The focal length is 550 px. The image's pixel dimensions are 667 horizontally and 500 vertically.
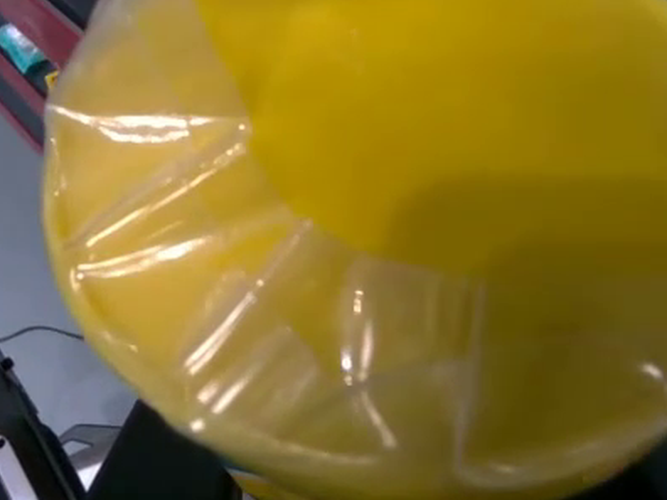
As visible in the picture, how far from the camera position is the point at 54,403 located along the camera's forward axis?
3.922ft

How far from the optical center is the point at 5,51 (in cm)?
94.0

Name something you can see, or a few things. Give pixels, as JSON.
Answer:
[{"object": "film-wrapped yellow lid", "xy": [435, 219]}]

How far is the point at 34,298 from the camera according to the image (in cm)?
129.6

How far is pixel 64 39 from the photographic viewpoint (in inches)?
14.88

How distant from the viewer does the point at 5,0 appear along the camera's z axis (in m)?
0.421

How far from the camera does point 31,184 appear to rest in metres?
1.442

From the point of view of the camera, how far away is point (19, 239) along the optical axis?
1.367 m
